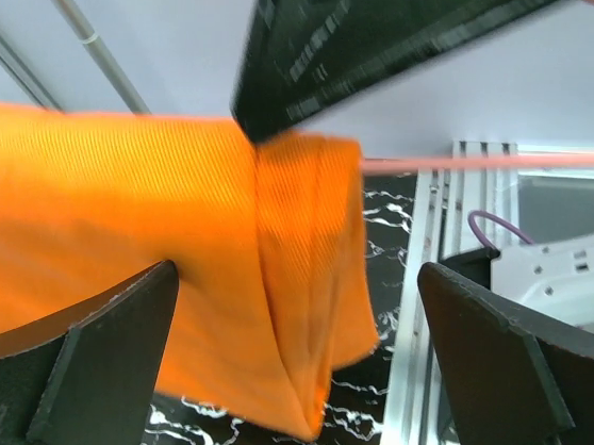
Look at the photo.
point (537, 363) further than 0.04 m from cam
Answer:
yes
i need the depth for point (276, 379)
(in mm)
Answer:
~184 mm
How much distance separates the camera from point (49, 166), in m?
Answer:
~0.151 m
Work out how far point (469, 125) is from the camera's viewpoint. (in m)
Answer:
~0.589 m
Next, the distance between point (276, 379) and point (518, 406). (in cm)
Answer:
~11.8 cm
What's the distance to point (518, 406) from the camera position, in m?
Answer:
~0.084 m
